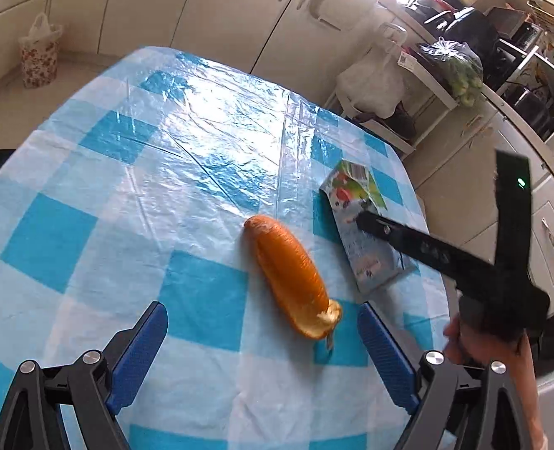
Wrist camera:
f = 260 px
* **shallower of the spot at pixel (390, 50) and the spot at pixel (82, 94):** spot at pixel (82, 94)
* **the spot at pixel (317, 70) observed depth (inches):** 35.6
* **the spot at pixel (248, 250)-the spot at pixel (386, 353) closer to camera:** spot at pixel (386, 353)
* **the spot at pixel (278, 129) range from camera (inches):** 11.6
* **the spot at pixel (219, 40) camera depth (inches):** 32.1
